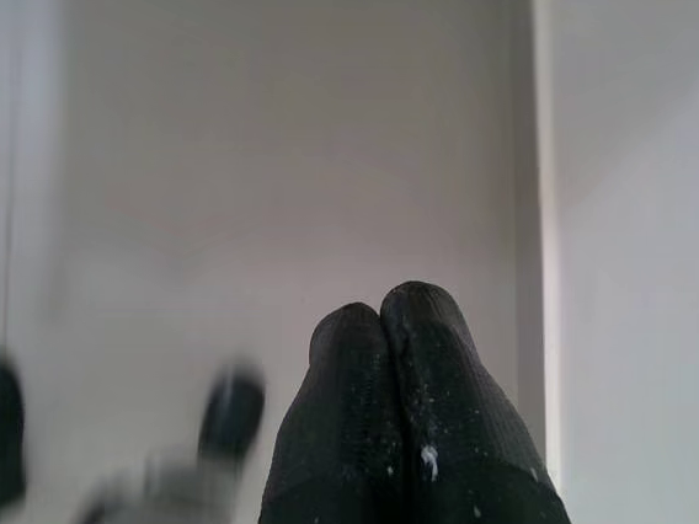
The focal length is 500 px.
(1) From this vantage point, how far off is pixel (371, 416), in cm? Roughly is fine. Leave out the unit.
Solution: 6
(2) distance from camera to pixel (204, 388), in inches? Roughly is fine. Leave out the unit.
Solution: 24
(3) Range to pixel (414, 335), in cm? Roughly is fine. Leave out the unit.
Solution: 8
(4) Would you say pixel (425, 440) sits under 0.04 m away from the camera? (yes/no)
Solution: No.
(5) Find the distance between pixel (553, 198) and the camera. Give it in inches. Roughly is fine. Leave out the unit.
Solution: 25
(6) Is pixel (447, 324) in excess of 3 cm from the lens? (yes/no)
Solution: Yes.
